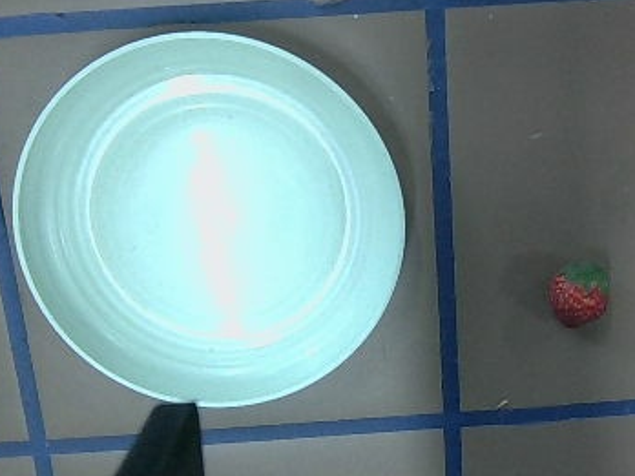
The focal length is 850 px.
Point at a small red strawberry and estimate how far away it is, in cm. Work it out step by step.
Location: (577, 290)
Edges: (579, 263), (579, 325)
Apparent span = 325 - 263 = 62 px
Physical span ≈ 3.3 cm
Distance = focal length × physical span / apparent span = 850 × 3.3 / 62 = 45.2 cm
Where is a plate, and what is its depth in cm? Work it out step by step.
Location: (208, 214)
Edges: (13, 219), (404, 219)
Apparent span = 404 - 13 = 391 px
Physical span ≈ 19.7 cm
Distance = focal length × physical span / apparent span = 850 × 19.7 / 391 = 42.8 cm
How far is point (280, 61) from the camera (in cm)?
41.6
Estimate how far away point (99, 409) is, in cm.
48.6
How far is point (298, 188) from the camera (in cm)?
44.8
